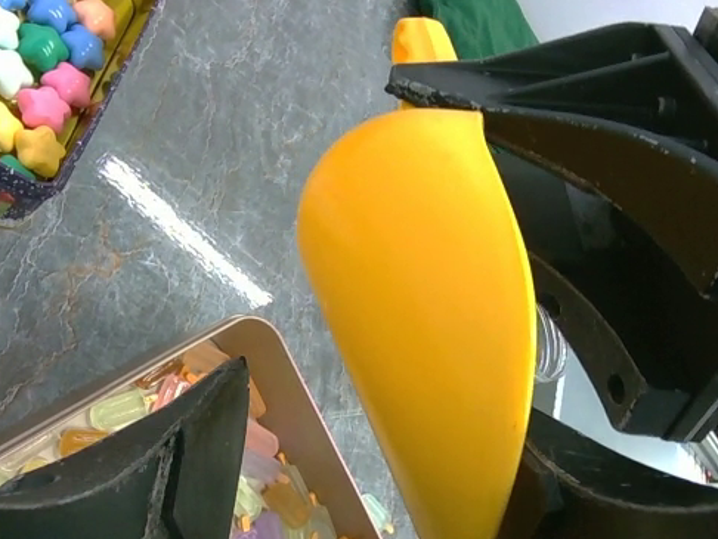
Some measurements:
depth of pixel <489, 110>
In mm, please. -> 161
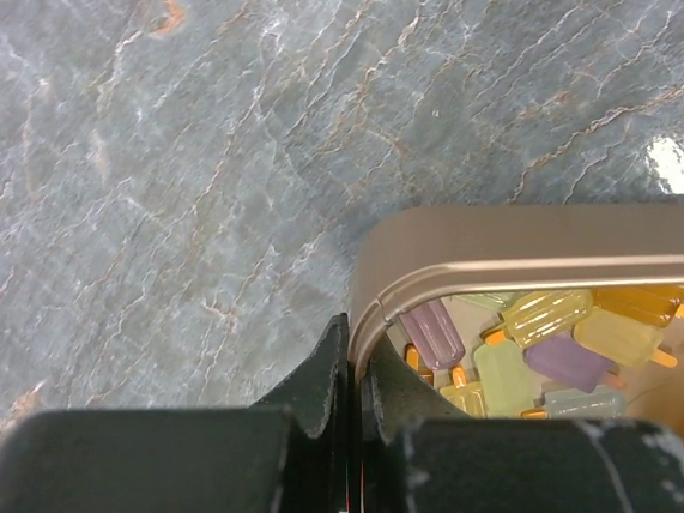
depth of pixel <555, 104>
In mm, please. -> 179
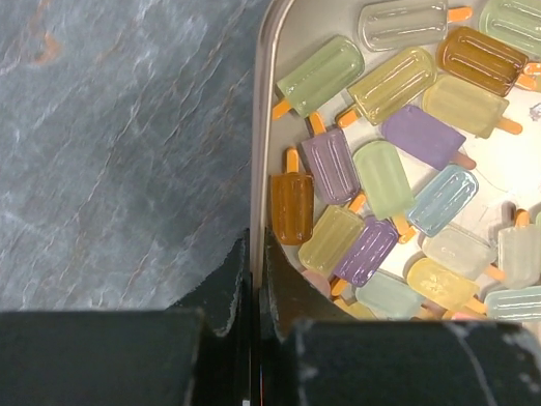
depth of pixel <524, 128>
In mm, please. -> 153
